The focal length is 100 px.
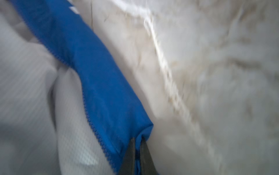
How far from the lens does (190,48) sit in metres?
0.104

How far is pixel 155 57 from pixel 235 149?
107 mm

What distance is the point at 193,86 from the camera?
9.8 centimetres

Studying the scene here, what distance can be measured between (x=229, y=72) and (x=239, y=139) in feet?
0.184

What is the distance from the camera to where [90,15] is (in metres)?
0.135

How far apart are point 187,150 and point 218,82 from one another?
6.8 centimetres

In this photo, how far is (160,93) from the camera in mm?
104

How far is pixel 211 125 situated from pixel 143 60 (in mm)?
90

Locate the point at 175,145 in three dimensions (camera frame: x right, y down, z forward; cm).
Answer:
(3.7, 5.3, 9.5)

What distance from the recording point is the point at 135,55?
0.116 meters

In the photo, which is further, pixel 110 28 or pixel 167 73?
pixel 110 28

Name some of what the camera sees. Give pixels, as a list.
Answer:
- zipper teeth [90,123]

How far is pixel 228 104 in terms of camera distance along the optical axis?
0.295 ft

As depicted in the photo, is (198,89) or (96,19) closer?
(198,89)

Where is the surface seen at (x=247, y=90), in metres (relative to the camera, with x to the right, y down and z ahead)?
(0.100, 0.003, 0.088)

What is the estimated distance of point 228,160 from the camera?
0.085 metres

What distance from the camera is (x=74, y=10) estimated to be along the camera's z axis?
0.130 metres
